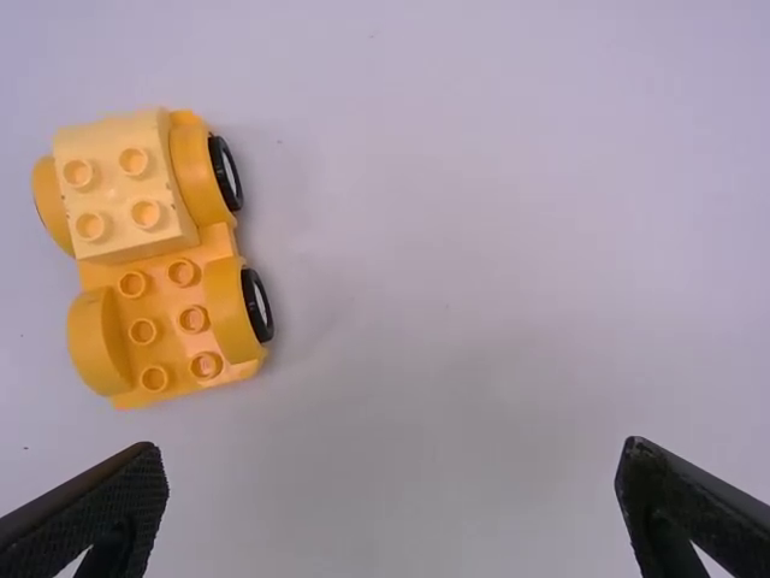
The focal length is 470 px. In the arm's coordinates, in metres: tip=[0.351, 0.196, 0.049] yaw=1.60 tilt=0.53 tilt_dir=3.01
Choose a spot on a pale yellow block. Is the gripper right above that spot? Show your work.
Pale yellow block: at (126, 211)
Spot straight below the gripper: (370, 402)
Gap right in the image: about -0.073 m
Gap up in the image: about 0.064 m
Image right, in the arm's axes = (cos(yaw), sin(yaw)) = (cos(1.60), sin(1.60)) = (-0.029, 1.000)
Image up, in the arm's axes = (-sin(yaw), cos(yaw)) = (-1.000, -0.029)
Move = gap right * image right + gap up * image up = -0.073 * (-0.029, 1.000) + 0.064 * (-1.000, -0.029) = (-0.062, -0.075) m
Goal = tip + move = (0.351, 0.196) + (-0.062, -0.075) = (0.289, 0.121) m
Length of the move = sqrt((-0.062)^2 + (-0.075)^2) = 0.097 m
Lined up (within 0.02 m)? 0.097 >= 0.02, so no
